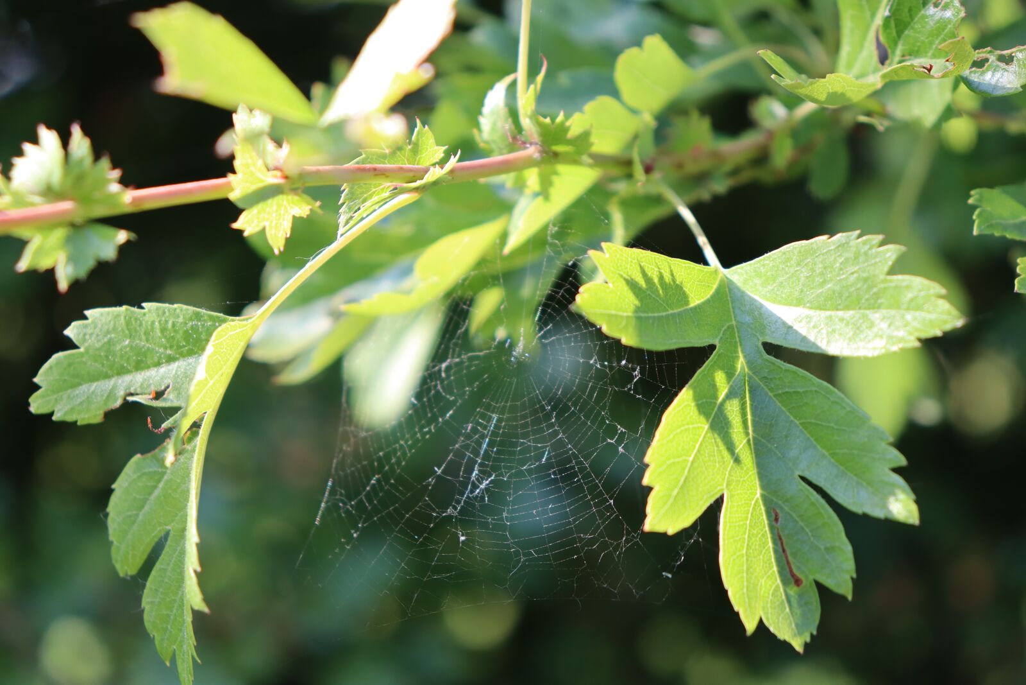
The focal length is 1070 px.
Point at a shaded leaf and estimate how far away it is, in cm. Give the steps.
Location: (124, 361)
Opposite edges: (30, 400), (229, 318)
Apparent span = sqrt((229 - 30)^2 + (400 - 318)^2) = 215 px
Real span ≈ 2.7 cm
Depth = focal length * real span / apparent span = 1070 * 2.7 / 215 = 13.4 cm
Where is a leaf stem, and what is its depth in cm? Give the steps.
Location: (331, 251)
Opposite edges: (254, 318), (418, 192)
Apparent span = sqrt((418 - 254)^2 + (318 - 192)^2) = 207 px
Real span ≈ 2.4 cm
Depth = focal length * real span / apparent span = 1070 * 2.4 / 207 = 12.4 cm
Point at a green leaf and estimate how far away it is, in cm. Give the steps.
Location: (772, 406)
Opposite edges: (756, 261), (799, 649)
Apparent span = sqrt((799 - 756)^2 + (649 - 261)^2) = 390 px
Real span ≈ 4.6 cm
Depth = focal length * real span / apparent span = 1070 * 4.6 / 390 = 12.6 cm
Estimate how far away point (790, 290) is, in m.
0.127
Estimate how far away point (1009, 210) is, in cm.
12.7
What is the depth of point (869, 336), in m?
0.118
